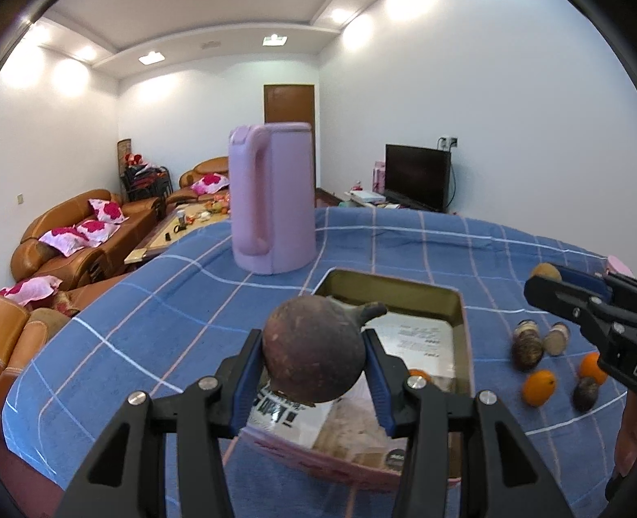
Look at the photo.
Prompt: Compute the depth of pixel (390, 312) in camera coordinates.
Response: Seen from the camera, pixel (390, 312) lies at a depth of 28 centimeters.

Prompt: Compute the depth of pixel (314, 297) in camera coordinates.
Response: Seen from the camera, pixel (314, 297) lies at a depth of 10 centimeters.

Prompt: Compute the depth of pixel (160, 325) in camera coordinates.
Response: Seen from the camera, pixel (160, 325) lies at a depth of 23 centimeters.

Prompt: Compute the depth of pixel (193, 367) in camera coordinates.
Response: Seen from the camera, pixel (193, 367) lies at a depth of 20 centimeters.

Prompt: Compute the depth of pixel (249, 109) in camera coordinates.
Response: Seen from the camera, pixel (249, 109) lies at a depth of 349 centimeters.

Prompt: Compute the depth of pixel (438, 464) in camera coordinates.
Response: Seen from the camera, pixel (438, 464) lies at a depth of 4 centimeters.

